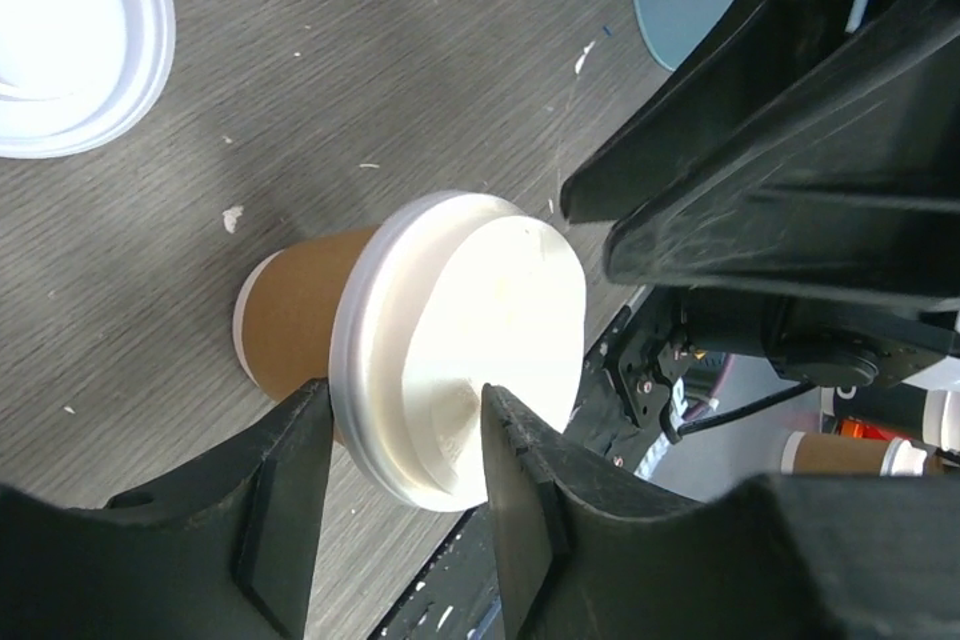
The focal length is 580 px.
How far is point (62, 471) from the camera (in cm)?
18.1
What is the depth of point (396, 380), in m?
0.13
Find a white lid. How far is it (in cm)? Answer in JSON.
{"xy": [459, 314], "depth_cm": 13.9}
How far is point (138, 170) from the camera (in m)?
0.19
